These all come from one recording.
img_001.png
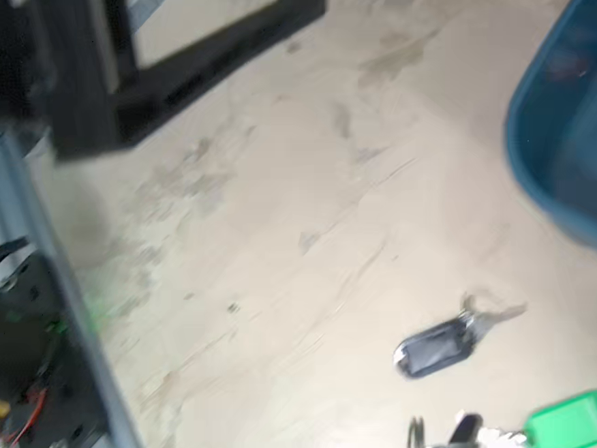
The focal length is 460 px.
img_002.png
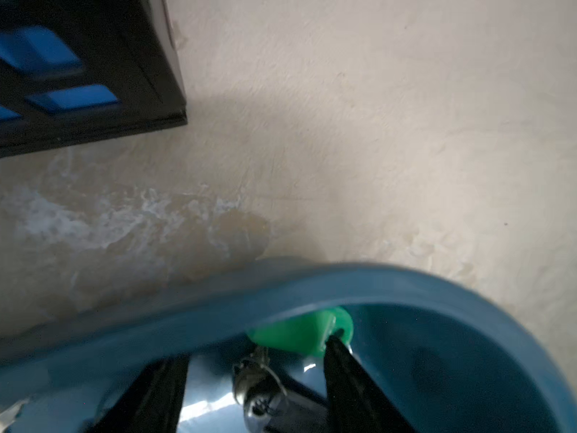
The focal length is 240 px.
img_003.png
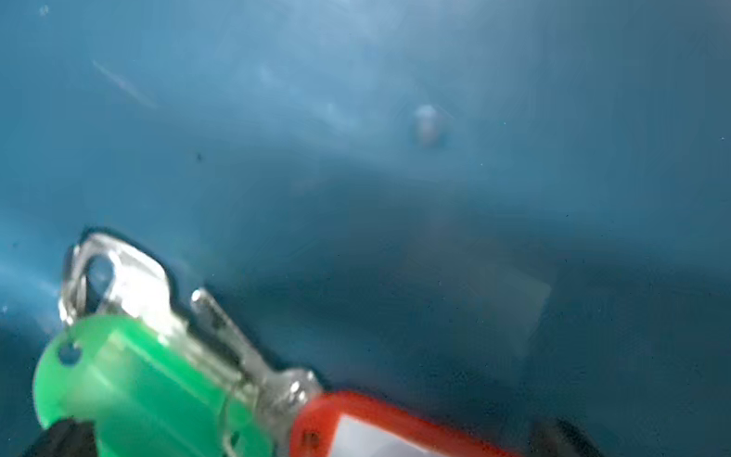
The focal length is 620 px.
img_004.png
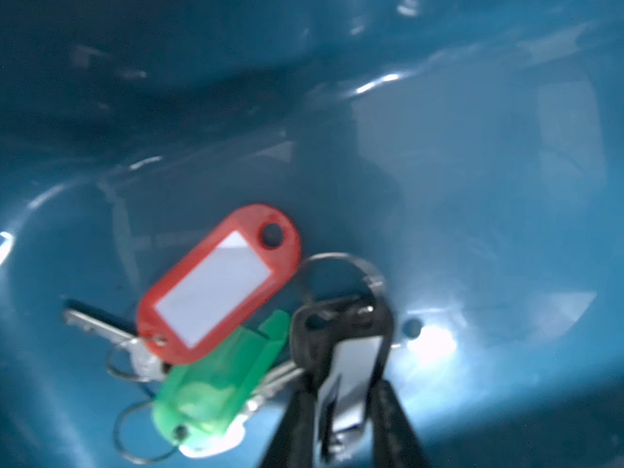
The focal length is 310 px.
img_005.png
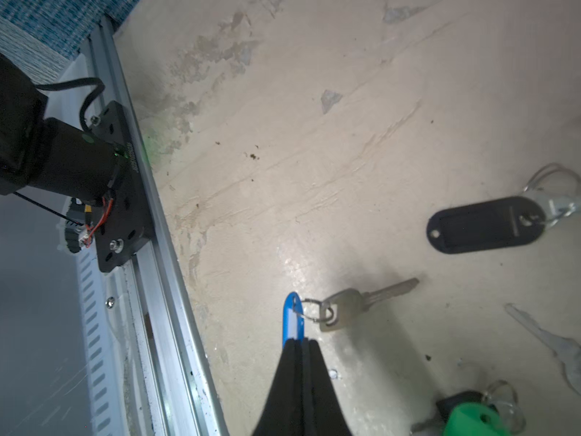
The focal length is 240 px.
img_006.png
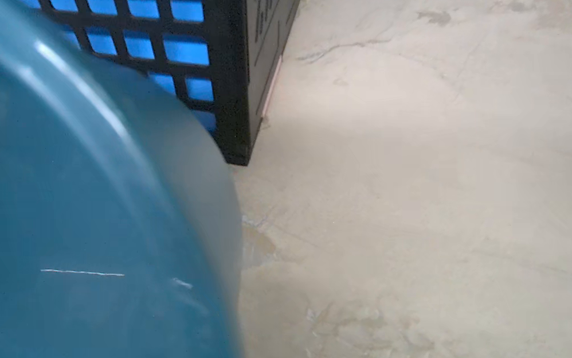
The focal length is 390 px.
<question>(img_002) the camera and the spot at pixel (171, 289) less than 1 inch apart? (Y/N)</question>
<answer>N.</answer>
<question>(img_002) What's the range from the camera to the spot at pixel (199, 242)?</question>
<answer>3.6 inches.</answer>
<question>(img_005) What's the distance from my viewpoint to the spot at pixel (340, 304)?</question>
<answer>5.8 inches.</answer>
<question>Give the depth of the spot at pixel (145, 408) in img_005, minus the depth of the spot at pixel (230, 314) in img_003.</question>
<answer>3.1 inches.</answer>
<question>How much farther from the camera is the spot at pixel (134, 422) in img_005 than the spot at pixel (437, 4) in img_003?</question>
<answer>4.2 inches.</answer>
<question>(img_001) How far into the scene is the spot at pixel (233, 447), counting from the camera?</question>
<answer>12.4 inches.</answer>
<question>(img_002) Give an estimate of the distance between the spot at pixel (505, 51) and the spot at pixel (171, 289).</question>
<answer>6.9 inches.</answer>
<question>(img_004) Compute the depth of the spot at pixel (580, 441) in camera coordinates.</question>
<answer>3.8 inches.</answer>
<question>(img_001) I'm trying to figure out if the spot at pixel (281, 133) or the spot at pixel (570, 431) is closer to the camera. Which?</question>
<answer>The spot at pixel (570, 431).</answer>
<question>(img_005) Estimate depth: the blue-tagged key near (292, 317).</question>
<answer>4.1 inches.</answer>
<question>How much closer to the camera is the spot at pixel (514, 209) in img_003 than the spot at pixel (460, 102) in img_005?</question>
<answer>1.4 inches.</answer>
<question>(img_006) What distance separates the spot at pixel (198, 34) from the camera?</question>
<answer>6.9 inches.</answer>
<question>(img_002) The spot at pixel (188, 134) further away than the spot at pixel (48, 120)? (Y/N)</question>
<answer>Y.</answer>
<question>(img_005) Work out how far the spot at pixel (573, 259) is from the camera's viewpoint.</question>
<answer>4.0 inches.</answer>
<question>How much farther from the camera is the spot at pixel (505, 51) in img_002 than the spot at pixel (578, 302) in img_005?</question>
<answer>0.9 inches.</answer>
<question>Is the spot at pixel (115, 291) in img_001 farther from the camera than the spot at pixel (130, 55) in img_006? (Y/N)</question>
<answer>Y.</answer>
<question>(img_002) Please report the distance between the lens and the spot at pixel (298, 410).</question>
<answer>3.9 inches.</answer>
